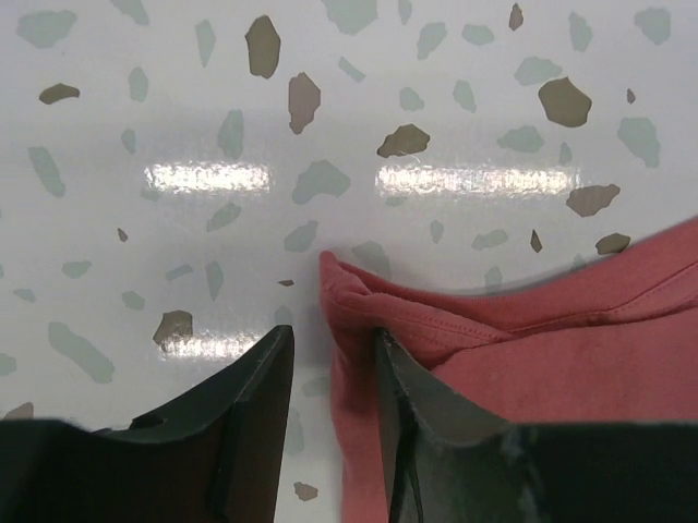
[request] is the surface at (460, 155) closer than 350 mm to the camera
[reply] Yes
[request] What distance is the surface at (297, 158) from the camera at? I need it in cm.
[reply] About 15.8 cm
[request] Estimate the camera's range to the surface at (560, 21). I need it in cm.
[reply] About 15.2 cm
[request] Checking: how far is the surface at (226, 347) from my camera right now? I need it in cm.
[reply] About 17.0 cm
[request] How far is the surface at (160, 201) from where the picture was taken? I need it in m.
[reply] About 0.159 m
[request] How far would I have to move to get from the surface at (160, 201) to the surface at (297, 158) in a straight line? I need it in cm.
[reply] About 5.4 cm
